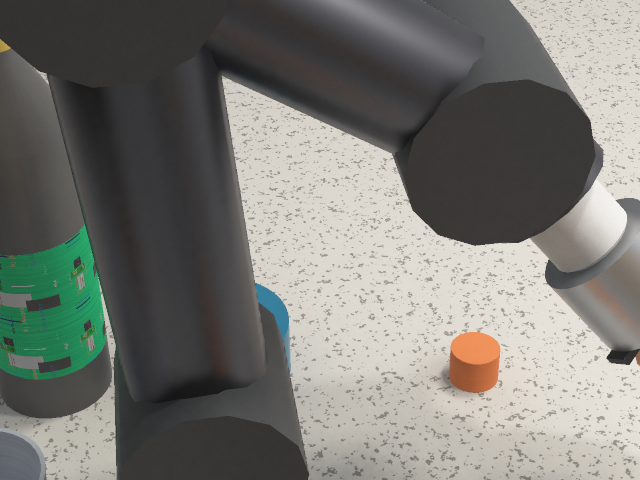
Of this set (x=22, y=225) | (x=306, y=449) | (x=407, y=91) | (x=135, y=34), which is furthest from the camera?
(x=306, y=449)

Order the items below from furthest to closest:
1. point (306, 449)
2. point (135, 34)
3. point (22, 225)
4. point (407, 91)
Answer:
point (306, 449) > point (22, 225) > point (407, 91) > point (135, 34)

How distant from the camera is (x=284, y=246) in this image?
114.1 cm

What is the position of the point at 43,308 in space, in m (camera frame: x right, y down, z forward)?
(-0.197, 0.049, 0.906)

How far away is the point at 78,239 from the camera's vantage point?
89.9 cm

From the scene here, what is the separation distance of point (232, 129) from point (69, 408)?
16.95 inches

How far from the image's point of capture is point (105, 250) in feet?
2.164

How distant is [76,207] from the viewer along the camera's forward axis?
2.910 ft

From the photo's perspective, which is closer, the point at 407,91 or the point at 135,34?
the point at 135,34

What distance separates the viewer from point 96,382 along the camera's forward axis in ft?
3.192

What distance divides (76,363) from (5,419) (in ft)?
0.249

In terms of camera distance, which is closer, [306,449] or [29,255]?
[29,255]

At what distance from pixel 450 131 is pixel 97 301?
14.37 inches

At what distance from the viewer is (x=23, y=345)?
0.924 metres

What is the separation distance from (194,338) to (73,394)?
0.308 metres

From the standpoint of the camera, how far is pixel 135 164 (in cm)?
61.4

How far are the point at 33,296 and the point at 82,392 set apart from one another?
0.340 ft

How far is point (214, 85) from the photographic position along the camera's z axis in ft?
2.042

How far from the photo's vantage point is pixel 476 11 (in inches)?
29.38

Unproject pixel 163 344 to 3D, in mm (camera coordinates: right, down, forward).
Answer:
(-84, 56, 685)

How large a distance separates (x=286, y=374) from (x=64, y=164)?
0.219 metres

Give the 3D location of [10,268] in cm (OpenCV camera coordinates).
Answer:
(-21.5, 2.0, 88.2)

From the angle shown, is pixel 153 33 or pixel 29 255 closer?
pixel 153 33
